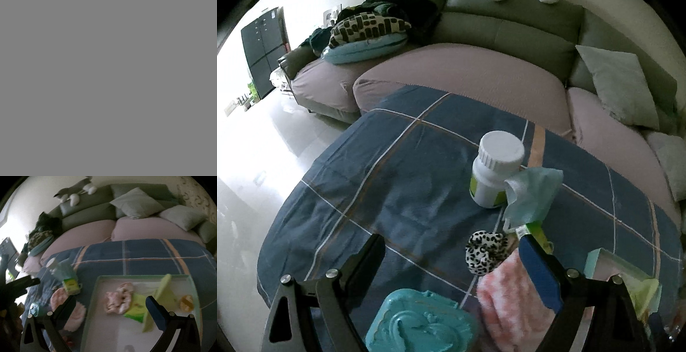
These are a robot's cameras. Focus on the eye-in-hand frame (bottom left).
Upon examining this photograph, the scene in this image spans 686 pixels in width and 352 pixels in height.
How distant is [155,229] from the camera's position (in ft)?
1.425

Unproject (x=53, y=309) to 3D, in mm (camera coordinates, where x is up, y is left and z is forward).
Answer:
(-109, 162, 179)

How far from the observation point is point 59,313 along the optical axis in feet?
0.214

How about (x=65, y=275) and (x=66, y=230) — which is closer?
(x=65, y=275)

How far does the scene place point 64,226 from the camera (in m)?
0.912

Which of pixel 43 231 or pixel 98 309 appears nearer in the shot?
pixel 98 309

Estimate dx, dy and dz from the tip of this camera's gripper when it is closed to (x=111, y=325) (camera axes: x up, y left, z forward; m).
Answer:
(-0.099, -0.003, 0.049)

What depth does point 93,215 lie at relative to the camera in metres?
0.801

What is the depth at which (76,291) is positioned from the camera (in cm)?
25.3

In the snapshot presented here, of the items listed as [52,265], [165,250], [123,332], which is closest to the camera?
[123,332]

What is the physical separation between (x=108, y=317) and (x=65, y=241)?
687 millimetres

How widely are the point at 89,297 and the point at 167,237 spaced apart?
505 mm

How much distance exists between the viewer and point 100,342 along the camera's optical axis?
153mm

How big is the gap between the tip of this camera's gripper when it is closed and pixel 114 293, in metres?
0.074

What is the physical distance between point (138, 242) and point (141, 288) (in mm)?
242

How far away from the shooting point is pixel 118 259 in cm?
32.0

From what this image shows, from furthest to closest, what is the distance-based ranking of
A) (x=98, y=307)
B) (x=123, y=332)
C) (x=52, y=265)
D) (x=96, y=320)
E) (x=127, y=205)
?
(x=127, y=205)
(x=52, y=265)
(x=98, y=307)
(x=96, y=320)
(x=123, y=332)

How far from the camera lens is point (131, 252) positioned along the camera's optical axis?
329 millimetres

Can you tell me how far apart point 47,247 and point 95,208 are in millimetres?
757

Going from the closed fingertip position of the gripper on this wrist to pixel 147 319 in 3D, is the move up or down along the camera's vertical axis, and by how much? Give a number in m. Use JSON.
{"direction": "down", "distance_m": 0.069}

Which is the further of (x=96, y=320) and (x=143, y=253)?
(x=143, y=253)

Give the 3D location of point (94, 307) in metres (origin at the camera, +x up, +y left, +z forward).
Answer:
(-0.098, 0.043, 0.211)

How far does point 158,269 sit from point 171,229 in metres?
0.410

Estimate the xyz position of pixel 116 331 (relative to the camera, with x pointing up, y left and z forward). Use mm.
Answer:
(-147, -15, 166)

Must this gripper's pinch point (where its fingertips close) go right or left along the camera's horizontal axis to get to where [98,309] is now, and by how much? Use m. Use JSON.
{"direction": "left", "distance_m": 0.033}

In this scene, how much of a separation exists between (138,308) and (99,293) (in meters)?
0.123

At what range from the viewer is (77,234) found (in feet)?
2.096
